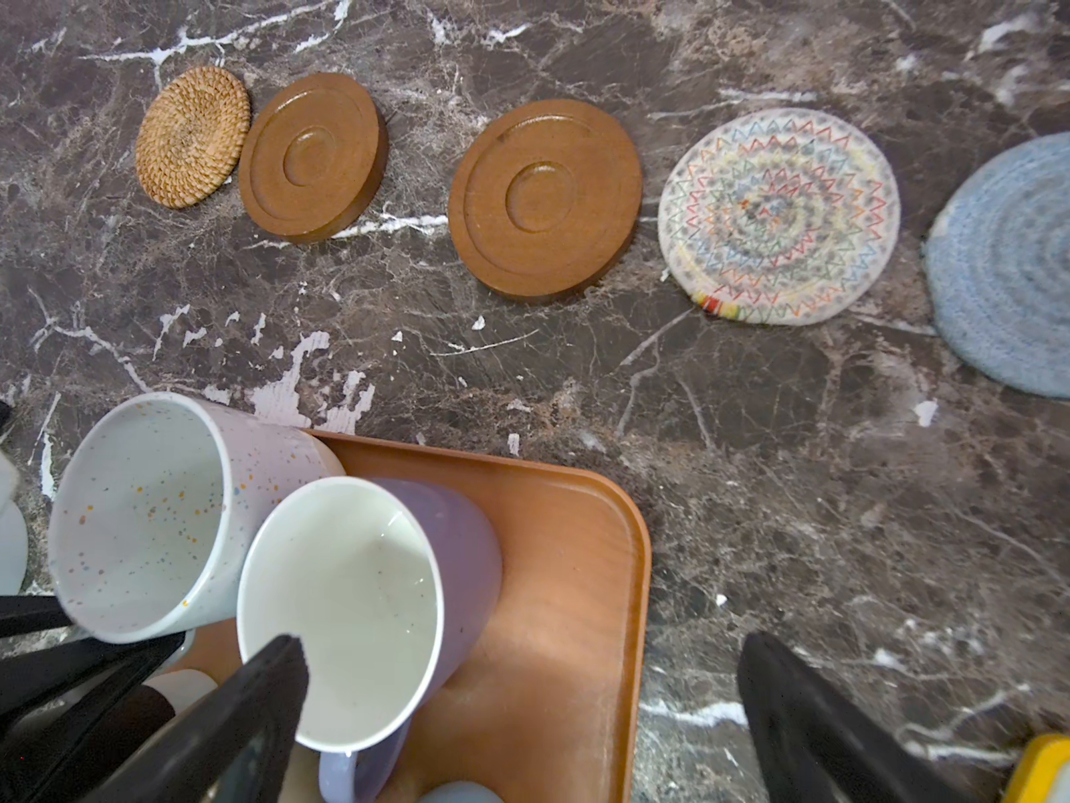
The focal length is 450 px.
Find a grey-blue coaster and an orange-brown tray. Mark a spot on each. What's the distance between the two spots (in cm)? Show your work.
Grey-blue coaster: pixel (1046, 238), depth ≈ 19.1 cm
Orange-brown tray: pixel (529, 723), depth ≈ 22.0 cm
Difference in the image plane ≈ 30.4 cm
Depth difference = 22.0 - 19.1 = 2.9 cm
Total distance = √(difference in the image plane² + depth difference²) = √(30.4² + 2.9²) = 30.5 cm
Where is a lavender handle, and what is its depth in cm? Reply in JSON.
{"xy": [351, 776], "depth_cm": 16.6}
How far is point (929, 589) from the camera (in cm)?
18.9
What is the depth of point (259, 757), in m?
0.081
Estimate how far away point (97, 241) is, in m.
0.356
